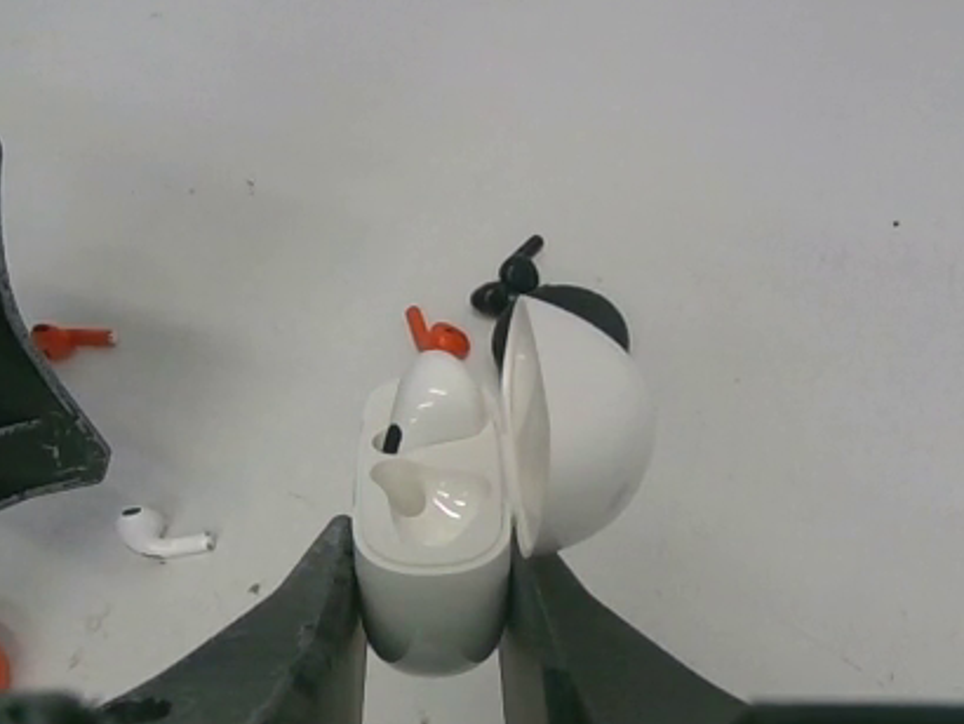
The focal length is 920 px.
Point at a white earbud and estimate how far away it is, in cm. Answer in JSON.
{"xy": [142, 525], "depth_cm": 31.5}
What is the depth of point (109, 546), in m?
0.313
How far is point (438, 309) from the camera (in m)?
0.364
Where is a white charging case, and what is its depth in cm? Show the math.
Pixel: (539, 466)
Edges: (363, 598), (603, 336)
Size in the image = √((603 − 363)² + (598 − 336)²) = 355 px
Real size ≈ 4.6 cm
Distance = focal length × real size ÷ size in the image = 920 × 4.6 ÷ 355 = 11.9 cm
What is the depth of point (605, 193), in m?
0.394
